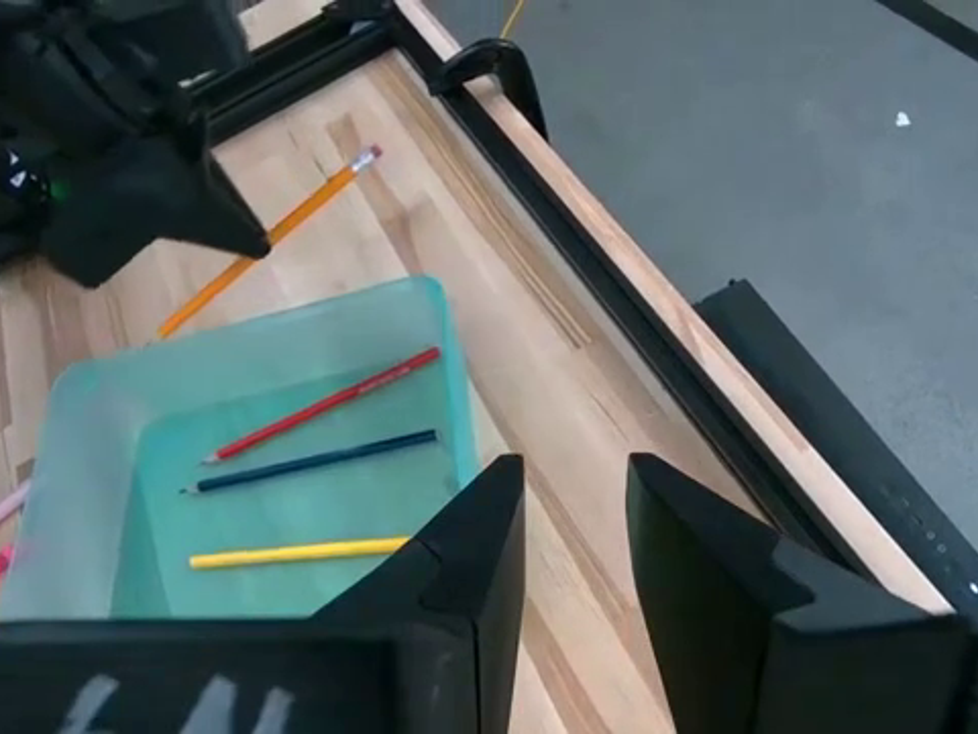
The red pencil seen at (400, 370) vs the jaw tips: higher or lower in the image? The red pencil seen at (400, 370) is higher in the image.
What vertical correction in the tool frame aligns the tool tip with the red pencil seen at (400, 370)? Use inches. The up/down offset of the red pencil seen at (400, 370) from the tool axis, in the gripper frame, is 3.9 inches down.
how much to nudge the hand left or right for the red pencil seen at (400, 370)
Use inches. Around 3.6 inches left.
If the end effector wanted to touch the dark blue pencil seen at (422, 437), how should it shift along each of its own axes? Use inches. Move 2.8 inches left, 5.1 inches down and 10.8 inches forward.
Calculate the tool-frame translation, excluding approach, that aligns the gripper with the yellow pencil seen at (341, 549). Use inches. To line the gripper up with the yellow pencil seen at (341, 549) in its own frame, it should move 4.6 inches left and 7.0 inches down.
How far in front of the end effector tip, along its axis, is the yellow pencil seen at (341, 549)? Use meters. 0.229 meters ahead.
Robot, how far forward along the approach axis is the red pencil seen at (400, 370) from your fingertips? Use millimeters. Roughly 317 millimeters.
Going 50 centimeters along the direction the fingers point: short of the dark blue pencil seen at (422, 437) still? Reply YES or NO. NO.
